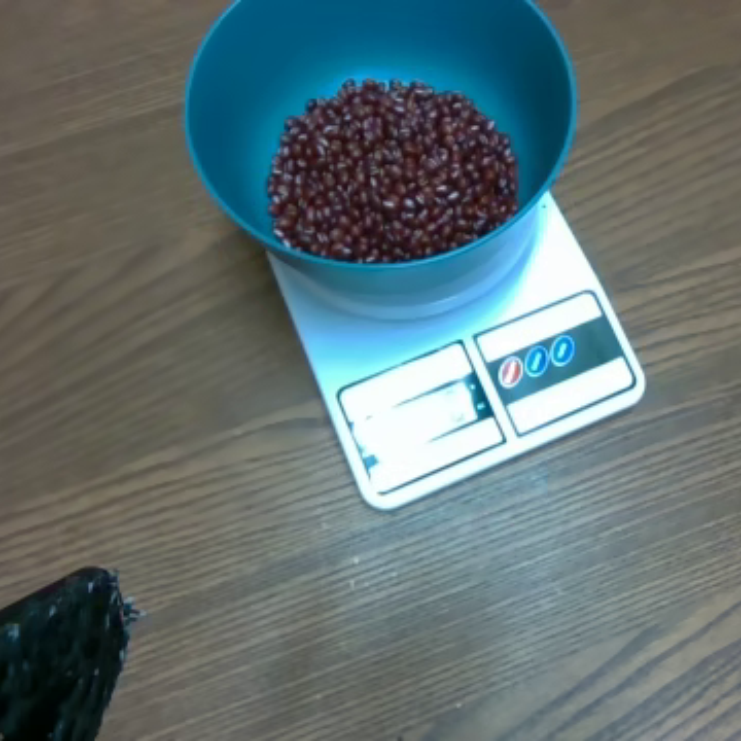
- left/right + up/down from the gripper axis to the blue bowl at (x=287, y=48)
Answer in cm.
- 8.0 centimeters to the left and 7.1 centimeters up
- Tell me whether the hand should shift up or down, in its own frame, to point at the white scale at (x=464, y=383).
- down
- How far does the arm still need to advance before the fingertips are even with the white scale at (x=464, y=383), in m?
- 0.222 meters
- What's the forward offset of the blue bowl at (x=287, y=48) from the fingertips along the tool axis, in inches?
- 11.5 inches
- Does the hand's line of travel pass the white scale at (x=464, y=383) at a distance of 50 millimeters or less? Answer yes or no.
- no
